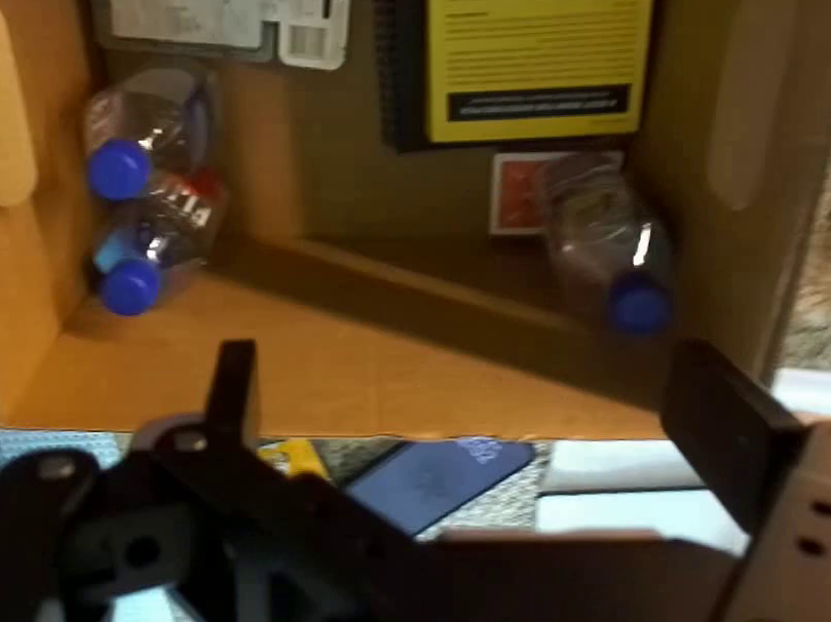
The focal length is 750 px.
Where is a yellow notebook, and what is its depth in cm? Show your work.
Location: (542, 29)
Edges: (374, 40), (651, 40)
Size in pixels = 651 - 374 = 277 px
Actual size ≈ 18.2 cm
Distance from the camera = focal length * actual size / size in pixels = 750 * 18.2 / 277 = 49.3 cm
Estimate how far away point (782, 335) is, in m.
0.34
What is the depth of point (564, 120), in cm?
51.4
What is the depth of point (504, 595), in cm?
7.6
